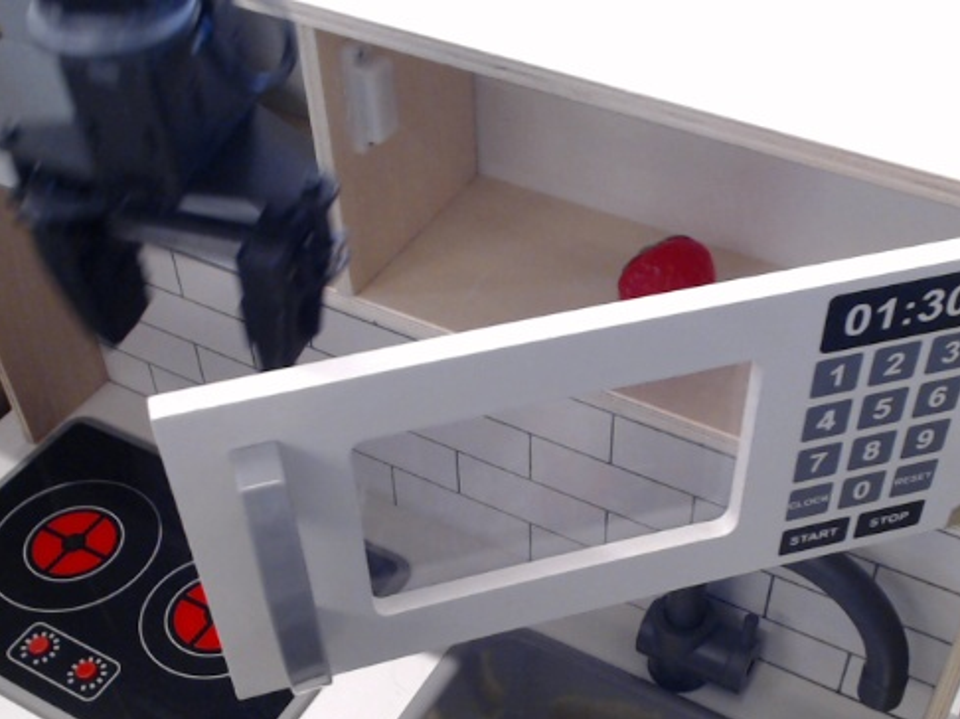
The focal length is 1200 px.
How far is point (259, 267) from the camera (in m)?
0.322
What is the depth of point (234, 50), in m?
0.324
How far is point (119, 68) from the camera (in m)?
0.292
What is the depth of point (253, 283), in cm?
32.7
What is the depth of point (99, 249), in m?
0.355
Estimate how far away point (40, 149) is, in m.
0.331
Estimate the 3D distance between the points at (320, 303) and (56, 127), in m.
0.088
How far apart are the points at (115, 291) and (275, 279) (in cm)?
7.3
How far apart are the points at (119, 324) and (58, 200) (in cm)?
4.8
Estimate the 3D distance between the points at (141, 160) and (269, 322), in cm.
5.4
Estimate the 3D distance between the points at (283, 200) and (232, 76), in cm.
4.2
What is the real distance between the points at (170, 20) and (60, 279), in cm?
9.9
